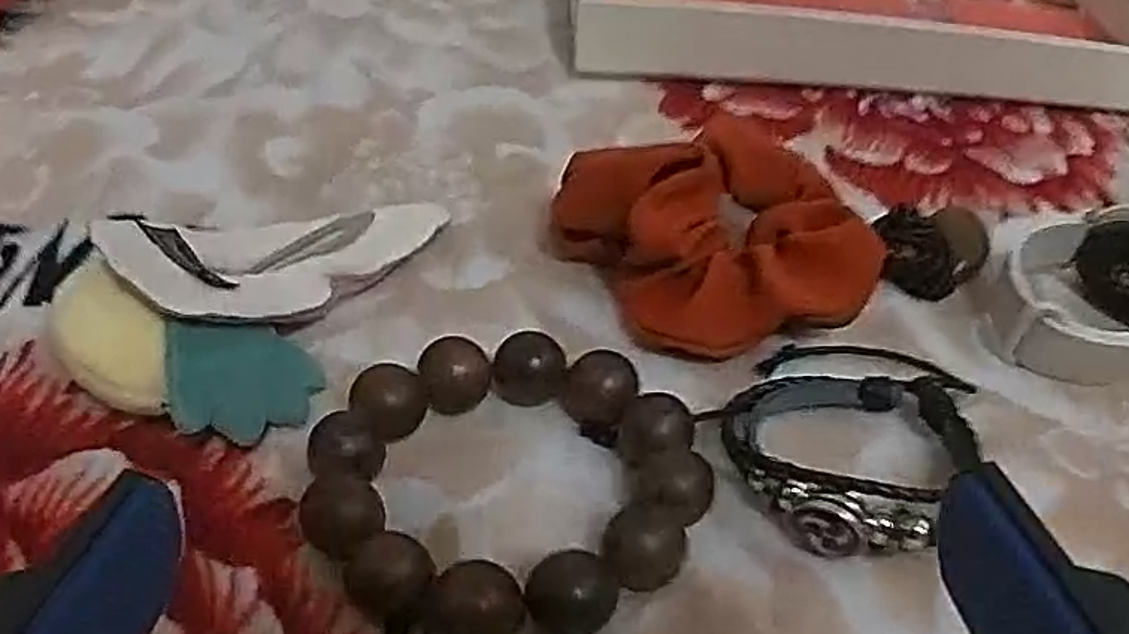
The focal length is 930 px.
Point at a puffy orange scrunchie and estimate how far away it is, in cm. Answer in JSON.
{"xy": [713, 233], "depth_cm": 26.1}
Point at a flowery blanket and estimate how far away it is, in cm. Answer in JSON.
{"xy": [108, 106], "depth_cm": 35.6}
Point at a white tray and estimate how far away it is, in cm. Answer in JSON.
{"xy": [869, 46], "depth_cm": 37.7}
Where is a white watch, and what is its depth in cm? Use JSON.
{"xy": [1101, 300], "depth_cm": 27.9}
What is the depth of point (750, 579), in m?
0.19
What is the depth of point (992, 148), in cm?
36.3
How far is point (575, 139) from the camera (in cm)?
34.9
